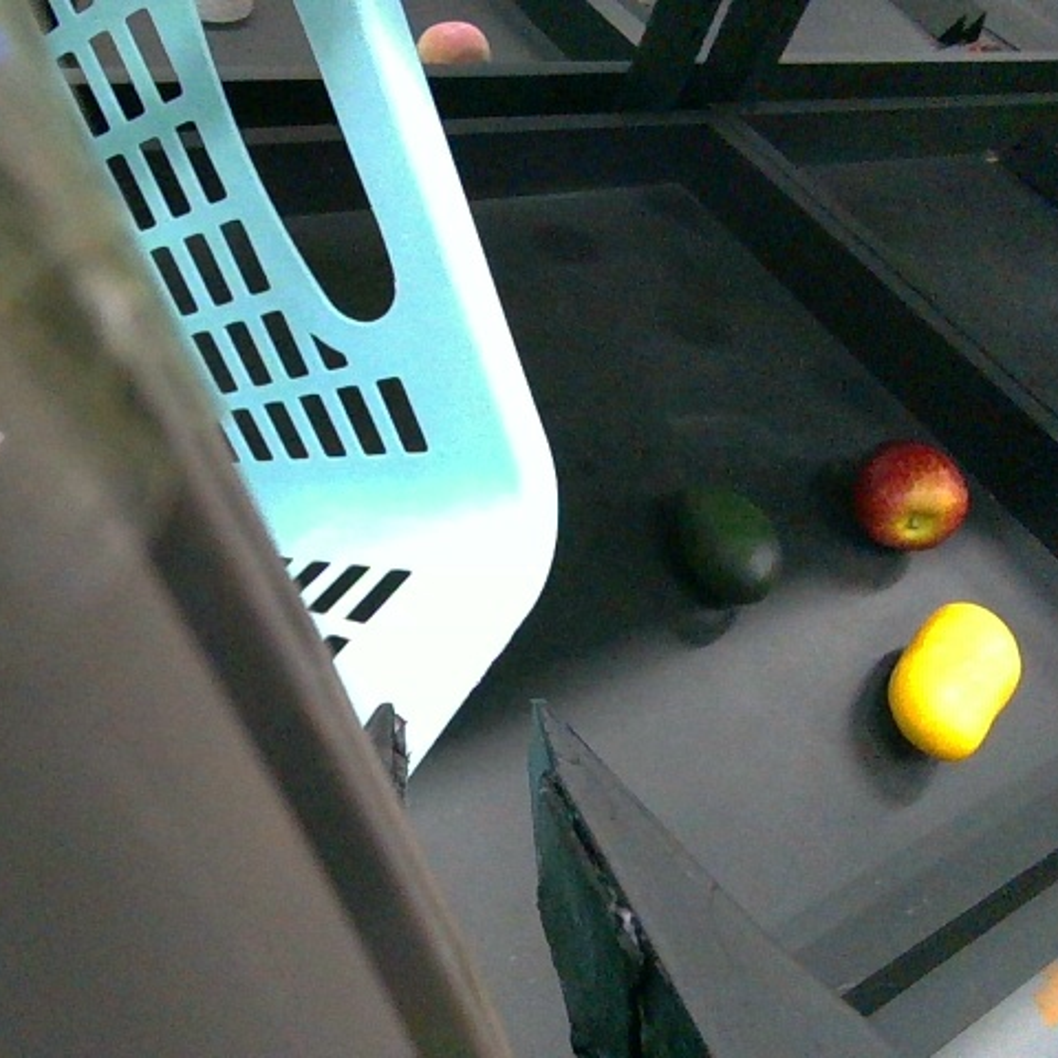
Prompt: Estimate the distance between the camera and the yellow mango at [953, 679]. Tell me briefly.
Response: It's 540mm away.

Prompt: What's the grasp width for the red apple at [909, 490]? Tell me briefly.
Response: Maybe 77mm.

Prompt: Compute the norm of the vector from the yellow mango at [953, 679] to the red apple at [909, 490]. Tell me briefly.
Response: Roughly 147mm.

